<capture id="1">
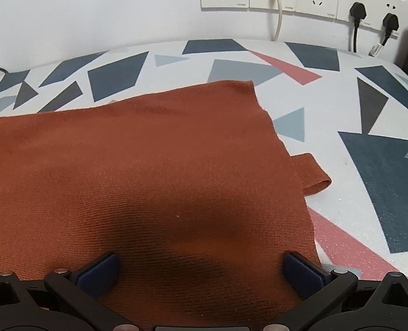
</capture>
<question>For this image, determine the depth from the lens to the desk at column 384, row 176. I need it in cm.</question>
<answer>20.5 cm.</answer>
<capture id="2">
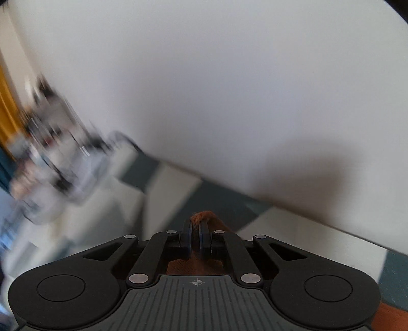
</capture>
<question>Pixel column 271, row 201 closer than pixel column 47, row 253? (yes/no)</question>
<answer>Yes.</answer>
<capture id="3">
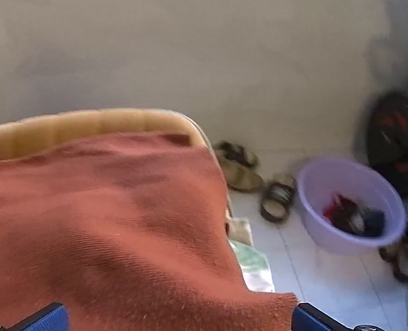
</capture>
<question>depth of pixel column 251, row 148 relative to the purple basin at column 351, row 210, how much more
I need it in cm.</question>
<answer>25.8 cm.</answer>
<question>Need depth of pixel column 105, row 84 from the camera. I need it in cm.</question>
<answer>130.8 cm.</answer>
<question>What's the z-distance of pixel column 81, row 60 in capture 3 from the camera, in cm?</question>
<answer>122.8 cm.</answer>
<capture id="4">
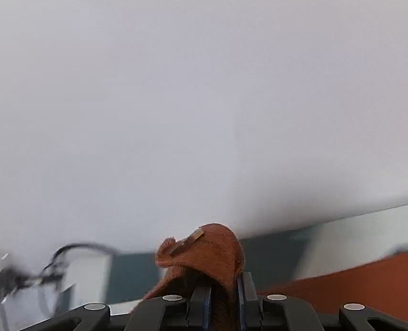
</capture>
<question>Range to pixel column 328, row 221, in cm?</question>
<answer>38.7 cm.</answer>
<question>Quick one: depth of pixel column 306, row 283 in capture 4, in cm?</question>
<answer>32.6 cm.</answer>
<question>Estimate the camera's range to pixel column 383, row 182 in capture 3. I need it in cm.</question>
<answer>133.5 cm.</answer>
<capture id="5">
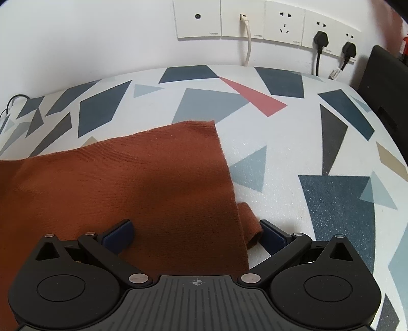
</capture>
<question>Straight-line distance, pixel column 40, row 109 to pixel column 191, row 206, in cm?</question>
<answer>47.1 cm.</answer>
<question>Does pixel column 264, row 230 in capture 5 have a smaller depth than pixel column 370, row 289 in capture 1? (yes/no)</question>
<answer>No.</answer>
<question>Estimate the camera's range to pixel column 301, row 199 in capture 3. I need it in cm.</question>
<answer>128.9 cm.</answer>
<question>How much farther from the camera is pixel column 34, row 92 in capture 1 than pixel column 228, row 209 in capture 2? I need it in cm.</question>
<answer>13.2 cm.</answer>
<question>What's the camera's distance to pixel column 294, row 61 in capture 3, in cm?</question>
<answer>136.6 cm.</answer>
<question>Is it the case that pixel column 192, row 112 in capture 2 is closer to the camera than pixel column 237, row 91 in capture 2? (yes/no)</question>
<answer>No.</answer>
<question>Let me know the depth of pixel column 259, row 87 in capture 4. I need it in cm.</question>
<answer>28.7 cm.</answer>
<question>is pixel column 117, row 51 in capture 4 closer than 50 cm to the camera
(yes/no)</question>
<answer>Yes.</answer>
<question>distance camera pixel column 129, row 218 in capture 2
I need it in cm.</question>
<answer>28.9 cm.</answer>
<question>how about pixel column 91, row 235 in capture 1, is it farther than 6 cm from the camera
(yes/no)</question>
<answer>Yes.</answer>
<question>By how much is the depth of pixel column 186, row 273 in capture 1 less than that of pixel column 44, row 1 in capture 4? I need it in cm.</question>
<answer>12.4 cm.</answer>
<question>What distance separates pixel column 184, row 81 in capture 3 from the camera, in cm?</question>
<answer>136.7 cm.</answer>
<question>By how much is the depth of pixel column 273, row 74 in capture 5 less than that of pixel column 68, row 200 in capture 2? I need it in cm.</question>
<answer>9.0 cm.</answer>
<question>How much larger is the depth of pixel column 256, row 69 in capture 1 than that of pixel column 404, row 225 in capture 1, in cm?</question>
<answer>18.4 cm.</answer>
